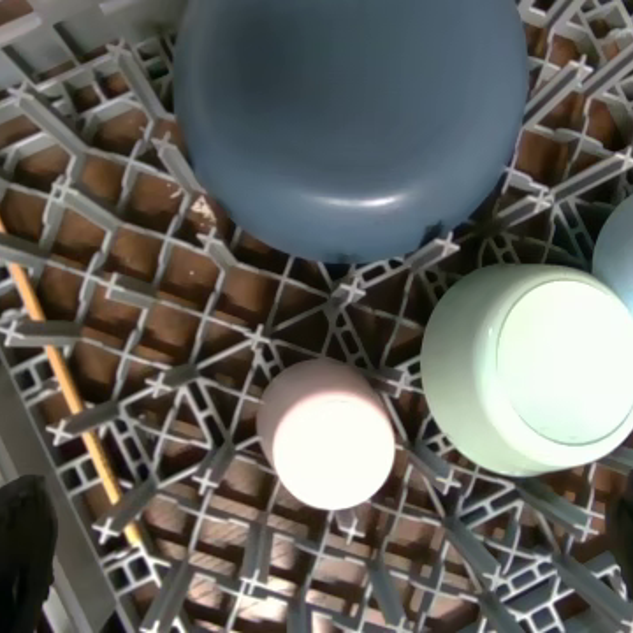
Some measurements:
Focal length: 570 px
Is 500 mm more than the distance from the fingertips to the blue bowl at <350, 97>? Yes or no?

yes

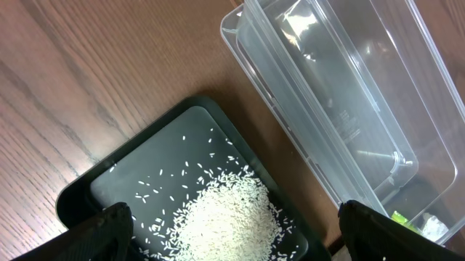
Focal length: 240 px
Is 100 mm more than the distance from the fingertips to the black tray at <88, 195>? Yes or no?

no

